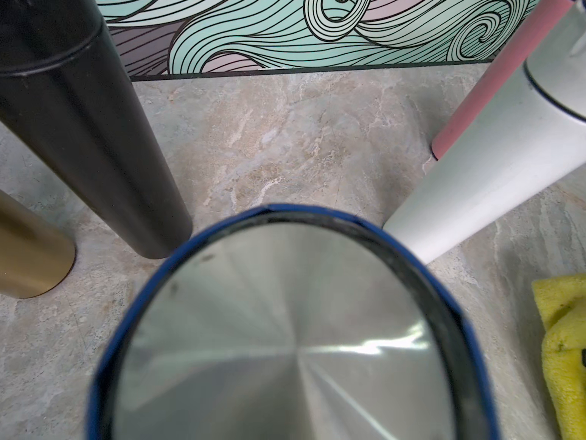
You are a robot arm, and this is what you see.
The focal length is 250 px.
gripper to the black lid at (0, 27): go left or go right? left
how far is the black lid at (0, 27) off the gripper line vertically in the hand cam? up by 10.4 cm
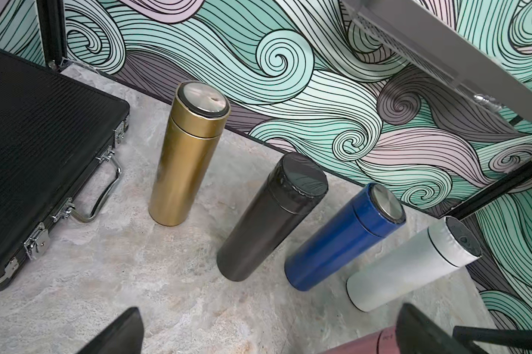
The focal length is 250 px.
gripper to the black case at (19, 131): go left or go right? left
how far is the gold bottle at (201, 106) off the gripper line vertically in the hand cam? up by 2.3 cm
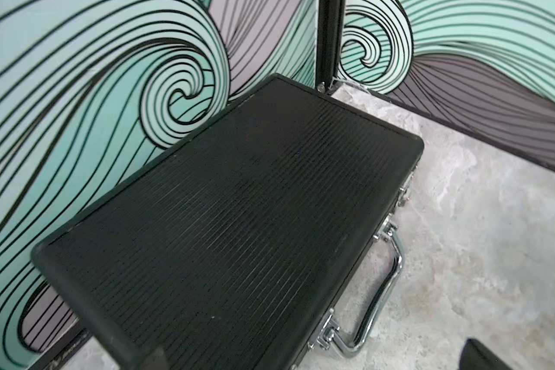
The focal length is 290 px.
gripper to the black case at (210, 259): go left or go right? left
